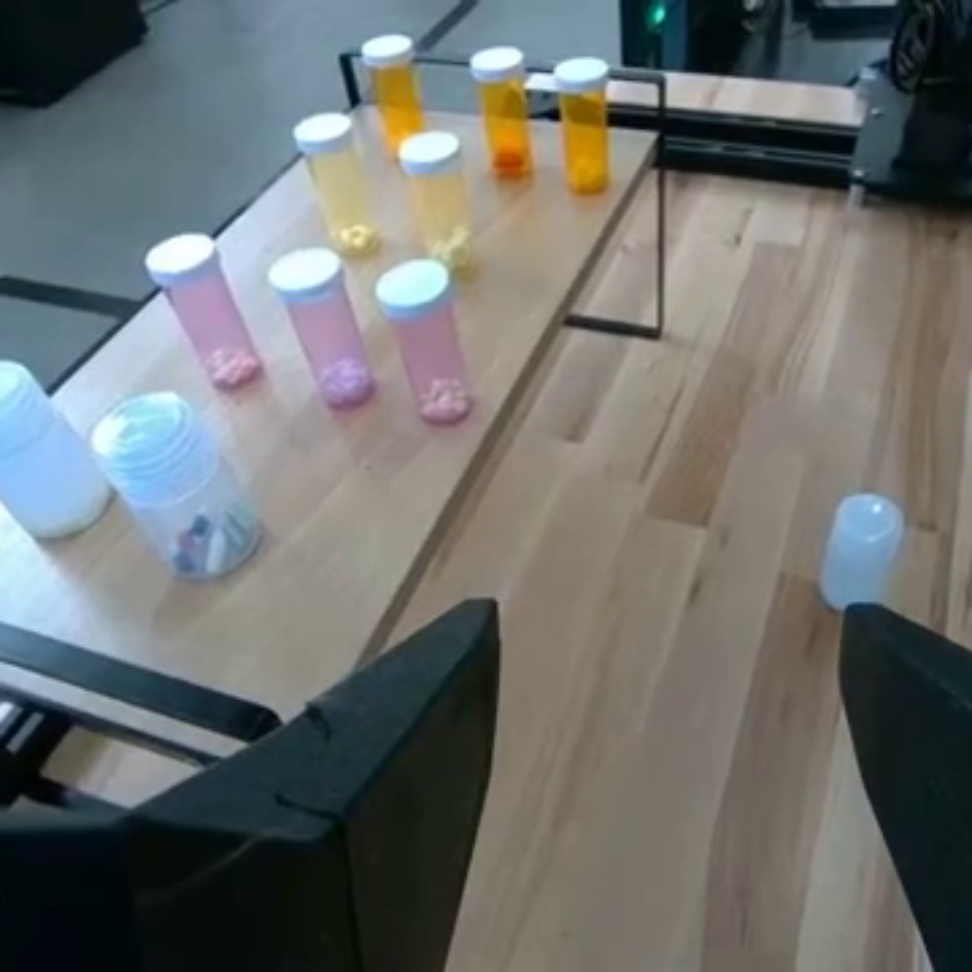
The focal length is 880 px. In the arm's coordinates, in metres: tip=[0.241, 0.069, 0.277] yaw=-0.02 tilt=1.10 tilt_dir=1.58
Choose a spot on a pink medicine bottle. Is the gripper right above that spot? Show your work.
Pink medicine bottle: at (306, 274)
Where the gripper would land: below the picture
Error right in the picture ~ -0.126 m
Error up in the picture ~ 0.218 m
Picture right, in the arm's axes = (cos(yaw), sin(yaw)) = (cos(-0.02), sin(-0.02)) = (1.000, -0.020)
Picture up, in the arm's axes = (-sin(yaw), cos(yaw)) = (0.020, 1.000)
Move = error right * picture right + error up * picture up = -0.126 * (1.000, -0.020) + 0.218 * (0.020, 1.000) = (-0.122, 0.221) m
New position = tip + move = (0.241, 0.069) + (-0.122, 0.221) = (0.119, 0.290) m
Distance to move = sqrt((-0.122)**2 + 0.221**2) = 0.252 m
Lined up (within 0.02 m)? 0.252 >= 0.02, so no
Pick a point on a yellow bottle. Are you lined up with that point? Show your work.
Yellow bottle: at (581, 76)
Where the gripper would land: below the picture
Error right in the picture ~ -0.028 m
Error up in the picture ~ 0.374 m
Picture right, in the arm's axes = (cos(yaw), sin(yaw)) = (cos(-0.02), sin(-0.02)) = (1.000, -0.020)
Picture up, in the arm's axes = (-sin(yaw), cos(yaw)) = (0.020, 1.000)
Move = error right * picture right + error up * picture up = -0.028 * (1.000, -0.020) + 0.374 * (0.020, 1.000) = (-0.021, 0.375) m
New position = tip + move = (0.241, 0.069) + (-0.021, 0.375) = (0.220, 0.444) m
Distance to move = sqrt((-0.021)**2 + 0.375**2) = 0.376 m
Lined up (within 0.02 m)? 0.376 >= 0.02, so no
